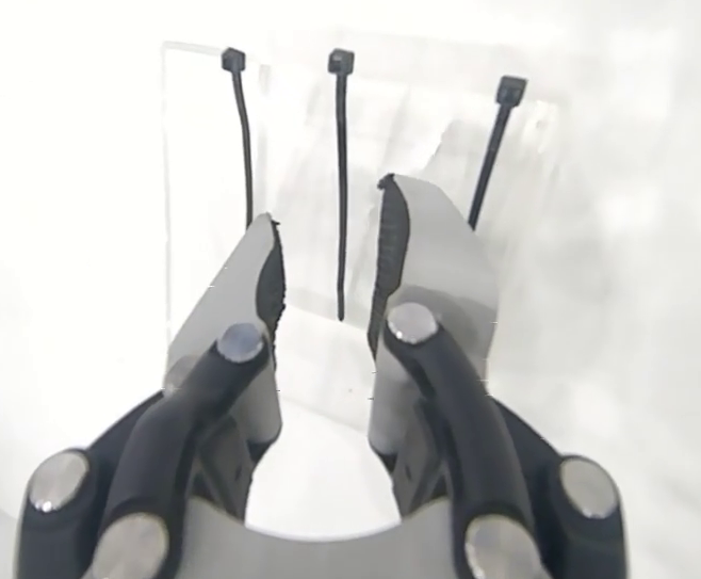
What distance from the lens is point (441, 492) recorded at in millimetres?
73

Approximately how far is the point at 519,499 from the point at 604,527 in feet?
0.040

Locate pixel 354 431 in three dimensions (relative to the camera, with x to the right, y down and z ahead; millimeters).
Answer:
(3, 52, 193)

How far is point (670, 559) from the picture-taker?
0.168 metres

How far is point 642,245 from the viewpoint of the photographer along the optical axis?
128 millimetres

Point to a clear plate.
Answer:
(194, 204)

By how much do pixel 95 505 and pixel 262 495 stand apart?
17.3cm

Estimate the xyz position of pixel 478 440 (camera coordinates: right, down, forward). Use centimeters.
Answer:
(1.8, 2.0, 6.8)

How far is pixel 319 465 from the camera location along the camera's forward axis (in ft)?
0.686

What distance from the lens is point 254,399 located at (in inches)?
3.04

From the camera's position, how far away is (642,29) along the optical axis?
0.107 meters

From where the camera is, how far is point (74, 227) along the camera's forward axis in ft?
0.672

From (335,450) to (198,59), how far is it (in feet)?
0.511

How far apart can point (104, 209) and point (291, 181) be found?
9.1 cm

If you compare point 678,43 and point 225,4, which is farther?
point 225,4

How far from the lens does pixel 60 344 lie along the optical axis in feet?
0.802

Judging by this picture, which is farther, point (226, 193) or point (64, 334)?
point (64, 334)

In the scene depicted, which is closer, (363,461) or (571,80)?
(571,80)
